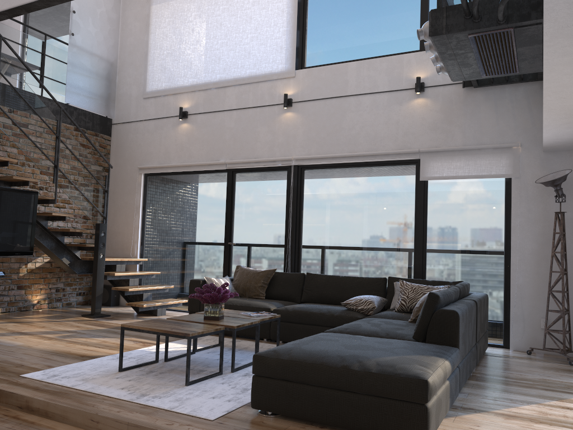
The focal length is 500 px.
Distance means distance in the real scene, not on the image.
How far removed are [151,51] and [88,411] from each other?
20.4ft

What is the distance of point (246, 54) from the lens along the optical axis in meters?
6.87

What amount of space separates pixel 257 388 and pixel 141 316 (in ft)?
13.8

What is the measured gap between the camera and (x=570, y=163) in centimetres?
499

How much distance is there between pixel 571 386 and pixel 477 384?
0.72 m

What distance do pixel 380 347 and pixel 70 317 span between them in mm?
4695

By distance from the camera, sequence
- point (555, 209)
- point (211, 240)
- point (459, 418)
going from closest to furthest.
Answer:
1. point (459, 418)
2. point (555, 209)
3. point (211, 240)

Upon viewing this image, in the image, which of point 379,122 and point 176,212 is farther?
point 176,212

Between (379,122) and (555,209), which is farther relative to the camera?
(379,122)

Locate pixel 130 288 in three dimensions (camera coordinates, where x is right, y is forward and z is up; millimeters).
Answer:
(-2033, 6474, -860)

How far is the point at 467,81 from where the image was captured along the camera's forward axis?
17.8 ft

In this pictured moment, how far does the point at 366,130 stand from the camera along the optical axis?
600 centimetres

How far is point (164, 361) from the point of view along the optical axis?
4.02 meters

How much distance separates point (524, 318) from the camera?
5085 mm

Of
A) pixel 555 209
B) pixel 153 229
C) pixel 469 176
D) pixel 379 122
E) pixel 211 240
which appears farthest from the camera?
pixel 153 229

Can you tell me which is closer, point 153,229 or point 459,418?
point 459,418

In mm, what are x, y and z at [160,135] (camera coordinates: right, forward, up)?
(-1898, 7496, 1320)

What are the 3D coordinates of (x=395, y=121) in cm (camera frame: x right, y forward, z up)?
(128, 585, 119)

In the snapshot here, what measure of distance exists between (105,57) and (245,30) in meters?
2.44

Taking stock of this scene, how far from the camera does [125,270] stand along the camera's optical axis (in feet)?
23.5

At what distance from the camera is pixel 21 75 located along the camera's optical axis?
6.70 m

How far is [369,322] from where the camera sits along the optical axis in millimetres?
4006

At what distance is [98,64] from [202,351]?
5.27 metres
